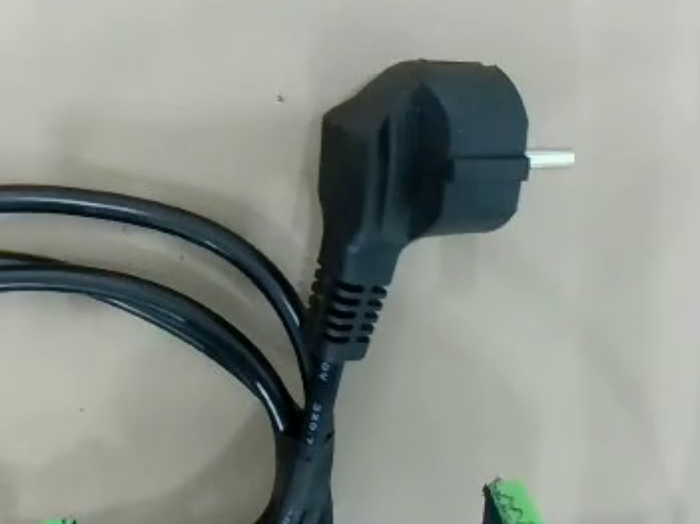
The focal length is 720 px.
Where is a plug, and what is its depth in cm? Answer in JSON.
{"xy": [427, 156], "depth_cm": 13.9}
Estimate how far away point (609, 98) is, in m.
0.166
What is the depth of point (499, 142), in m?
0.138
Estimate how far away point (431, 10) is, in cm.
16.0
